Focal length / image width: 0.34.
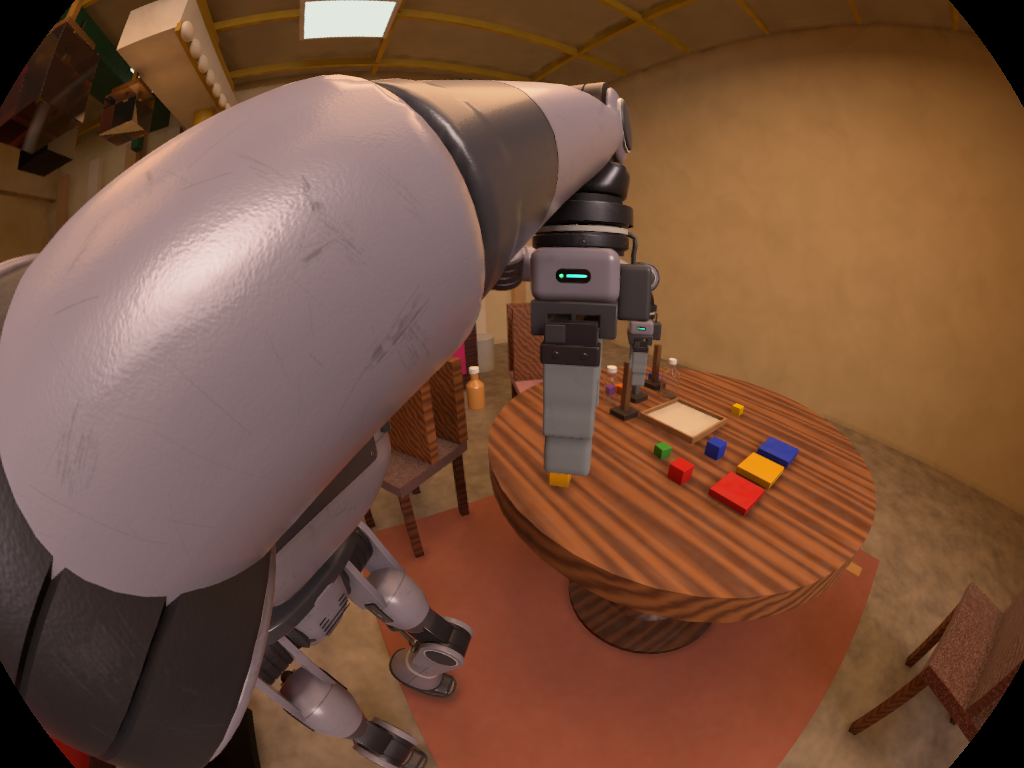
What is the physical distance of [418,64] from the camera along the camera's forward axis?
2878 millimetres

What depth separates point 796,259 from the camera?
2.425 m

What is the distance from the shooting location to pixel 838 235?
1.961 m

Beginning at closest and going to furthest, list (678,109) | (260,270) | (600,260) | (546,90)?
(260,270) < (546,90) < (600,260) < (678,109)

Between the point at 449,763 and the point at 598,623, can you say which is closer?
the point at 449,763

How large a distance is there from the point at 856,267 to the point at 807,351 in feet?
3.201

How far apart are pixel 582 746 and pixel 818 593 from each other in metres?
0.820

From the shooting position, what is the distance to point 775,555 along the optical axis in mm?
479

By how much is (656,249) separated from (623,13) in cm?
287.2

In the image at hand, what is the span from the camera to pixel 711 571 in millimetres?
486

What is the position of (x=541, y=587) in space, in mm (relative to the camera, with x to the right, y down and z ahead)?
(124, 853, 1298)

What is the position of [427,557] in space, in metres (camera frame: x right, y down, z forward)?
(-0.393, 0.806, 1.461)

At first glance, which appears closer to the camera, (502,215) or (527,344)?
(502,215)

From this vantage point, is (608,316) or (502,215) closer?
(502,215)

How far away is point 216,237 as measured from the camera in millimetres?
25

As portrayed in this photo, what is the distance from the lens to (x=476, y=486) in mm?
2000

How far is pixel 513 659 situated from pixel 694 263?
4.061 meters

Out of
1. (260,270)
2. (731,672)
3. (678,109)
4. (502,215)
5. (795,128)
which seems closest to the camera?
(260,270)

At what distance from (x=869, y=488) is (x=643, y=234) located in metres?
4.209

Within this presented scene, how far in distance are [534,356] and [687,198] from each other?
2.928m

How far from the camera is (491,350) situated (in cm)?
391.3

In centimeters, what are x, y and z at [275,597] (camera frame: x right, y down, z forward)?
(-24.3, 21.9, 25.5)

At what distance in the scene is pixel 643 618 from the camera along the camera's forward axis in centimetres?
105.4
